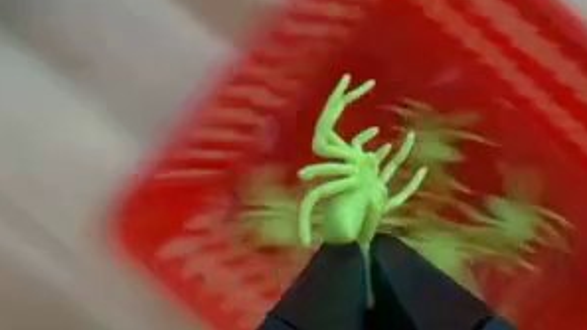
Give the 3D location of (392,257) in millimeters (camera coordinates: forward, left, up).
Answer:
(94, -15, -14)

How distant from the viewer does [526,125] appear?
0.666 ft

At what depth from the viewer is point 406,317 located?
0.249 feet

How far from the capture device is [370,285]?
0.289 feet

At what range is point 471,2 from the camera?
0.174 m

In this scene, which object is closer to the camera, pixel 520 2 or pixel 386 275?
pixel 386 275

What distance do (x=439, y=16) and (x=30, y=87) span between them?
134 mm

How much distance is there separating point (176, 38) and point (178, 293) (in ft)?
0.294

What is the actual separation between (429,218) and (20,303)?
14.0 centimetres

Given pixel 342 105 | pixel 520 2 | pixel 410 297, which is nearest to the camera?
pixel 410 297

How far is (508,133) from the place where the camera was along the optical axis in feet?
0.669

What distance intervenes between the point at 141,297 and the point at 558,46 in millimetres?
151

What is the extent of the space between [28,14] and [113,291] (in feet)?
0.313

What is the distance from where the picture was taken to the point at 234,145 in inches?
7.52

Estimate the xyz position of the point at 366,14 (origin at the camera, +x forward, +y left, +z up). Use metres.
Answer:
(0.201, -0.023, 0.047)

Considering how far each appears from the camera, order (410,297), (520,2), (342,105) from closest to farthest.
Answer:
(410,297) → (520,2) → (342,105)

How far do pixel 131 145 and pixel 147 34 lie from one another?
3.7 centimetres

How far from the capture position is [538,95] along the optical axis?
0.191m

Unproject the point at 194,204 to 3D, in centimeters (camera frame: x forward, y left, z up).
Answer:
(19.0, 2.9, -1.1)

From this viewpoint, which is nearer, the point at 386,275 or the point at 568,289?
the point at 386,275

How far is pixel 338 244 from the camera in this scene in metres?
0.102

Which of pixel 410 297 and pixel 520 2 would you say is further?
pixel 520 2

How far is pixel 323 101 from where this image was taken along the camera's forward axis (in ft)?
0.675
